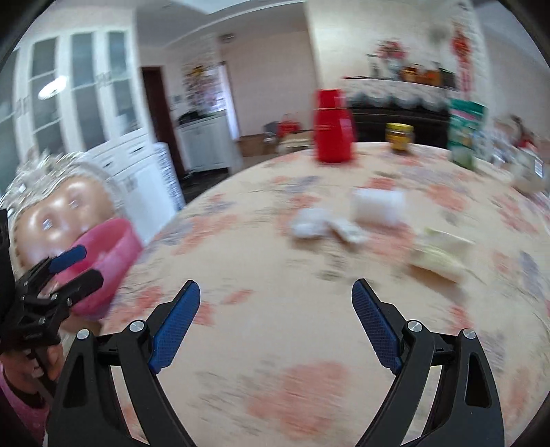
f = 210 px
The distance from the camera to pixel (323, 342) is 0.184 meters.
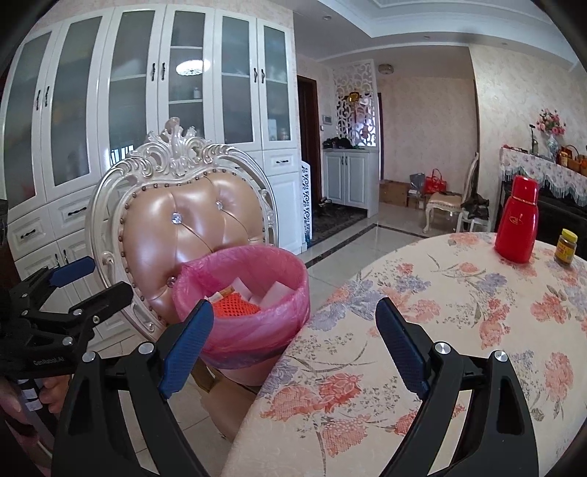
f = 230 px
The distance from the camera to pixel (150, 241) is 0.367 meters.
